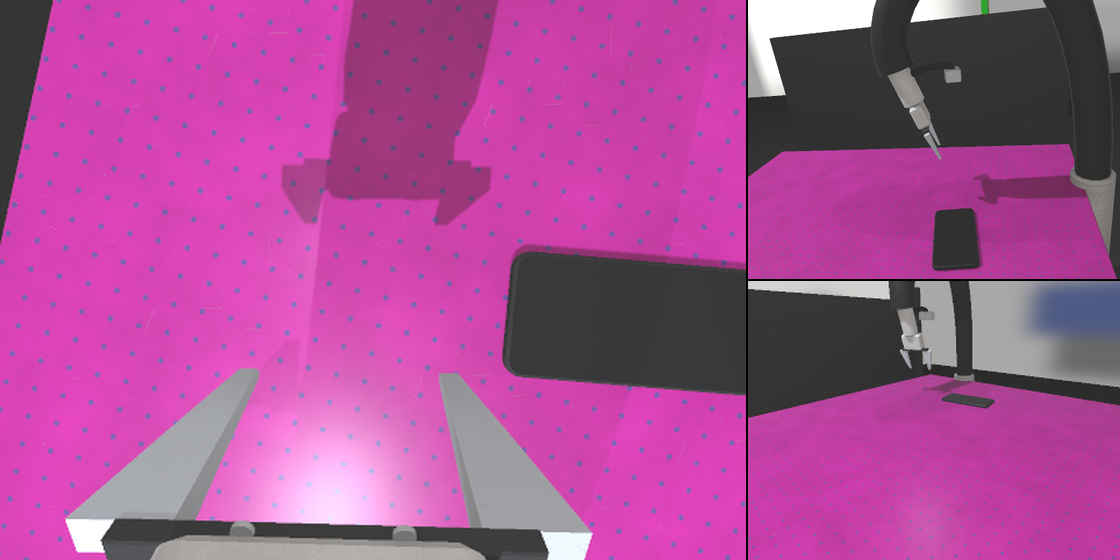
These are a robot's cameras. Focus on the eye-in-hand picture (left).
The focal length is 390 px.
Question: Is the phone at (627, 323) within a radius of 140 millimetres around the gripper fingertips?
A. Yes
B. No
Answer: B

